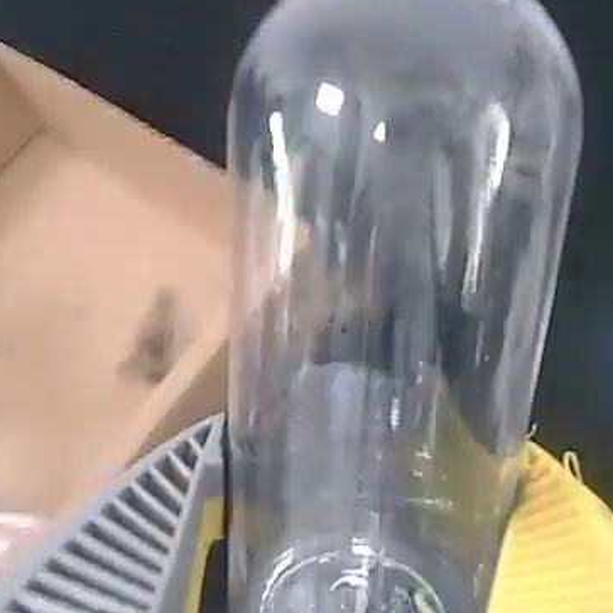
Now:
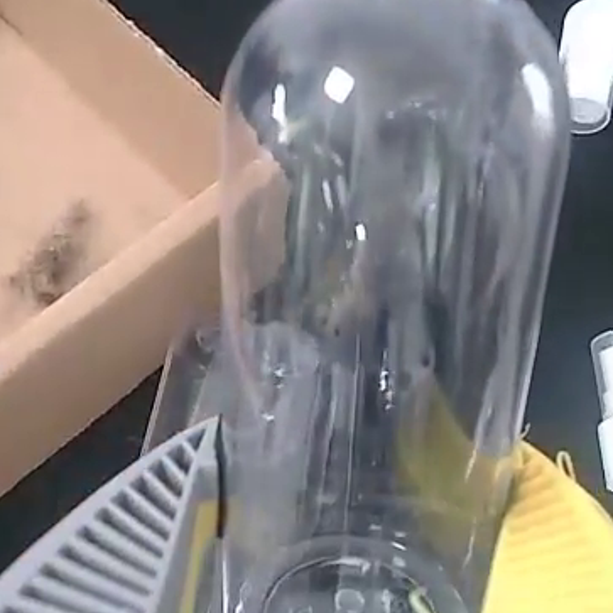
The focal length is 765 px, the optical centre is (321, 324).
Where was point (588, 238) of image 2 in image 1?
[611, 209]
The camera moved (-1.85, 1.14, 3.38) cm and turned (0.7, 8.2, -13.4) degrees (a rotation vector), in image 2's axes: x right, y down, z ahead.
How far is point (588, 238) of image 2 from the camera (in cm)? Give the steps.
In image 1: (611, 209)
Lens distortion: small
Corrected for the turn = (611, 209) rotated by (-0.7, -8.2, 13.4) degrees = (509, 278)
Parallax in x = 509 - 588 = -79 px
Pixels from centre = 509 - 321 = 188 px
Depth = (focal length * move right - pixels from centre * move ahead) / parallax = (765 * (-1.85) - 188 * 3.38) / (-79) = (-1415.25 - 635.44) / (-79) = -2050.69 / (-79) = 26.0 cm
